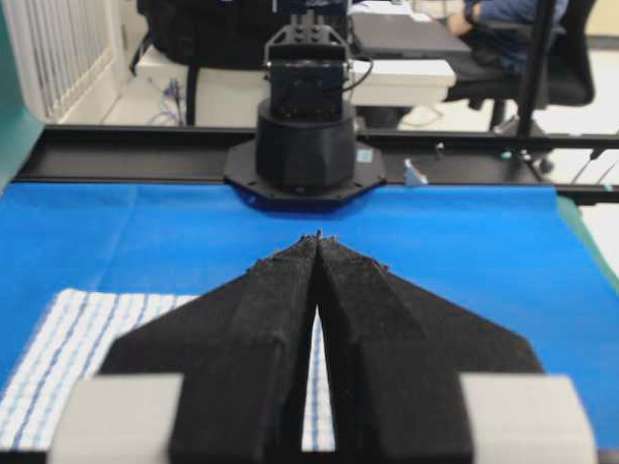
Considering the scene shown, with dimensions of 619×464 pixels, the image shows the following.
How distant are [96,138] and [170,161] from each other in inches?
5.06

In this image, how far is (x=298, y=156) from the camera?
28.63 inches

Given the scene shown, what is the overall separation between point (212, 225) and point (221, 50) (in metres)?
0.888

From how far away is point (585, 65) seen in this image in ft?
6.798

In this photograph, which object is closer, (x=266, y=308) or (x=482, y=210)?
(x=266, y=308)

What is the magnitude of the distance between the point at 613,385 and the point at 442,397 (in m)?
0.522

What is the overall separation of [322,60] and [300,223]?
0.180 metres

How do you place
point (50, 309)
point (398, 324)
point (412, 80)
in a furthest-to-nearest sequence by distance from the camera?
point (412, 80)
point (50, 309)
point (398, 324)

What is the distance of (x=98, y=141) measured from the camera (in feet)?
2.967

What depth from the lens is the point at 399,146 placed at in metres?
0.916

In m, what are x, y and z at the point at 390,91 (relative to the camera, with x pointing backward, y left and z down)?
(-1.608, -0.200, -0.349)

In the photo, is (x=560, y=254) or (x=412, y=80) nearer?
(x=560, y=254)

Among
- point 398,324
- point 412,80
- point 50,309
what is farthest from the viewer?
point 412,80

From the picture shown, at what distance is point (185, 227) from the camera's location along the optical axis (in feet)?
2.359

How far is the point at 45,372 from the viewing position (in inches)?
20.77

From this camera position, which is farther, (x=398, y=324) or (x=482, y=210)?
(x=482, y=210)

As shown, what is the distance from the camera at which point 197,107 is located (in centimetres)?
160.4

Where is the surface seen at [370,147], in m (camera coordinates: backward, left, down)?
(-0.858, -0.080, -0.112)

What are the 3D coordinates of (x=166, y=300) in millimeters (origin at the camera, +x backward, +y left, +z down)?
(-604, 134, 64)

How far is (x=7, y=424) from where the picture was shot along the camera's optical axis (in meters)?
0.477

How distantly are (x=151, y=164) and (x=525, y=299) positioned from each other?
1.632ft

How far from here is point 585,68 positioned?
2.074 metres

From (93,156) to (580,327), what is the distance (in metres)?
0.634
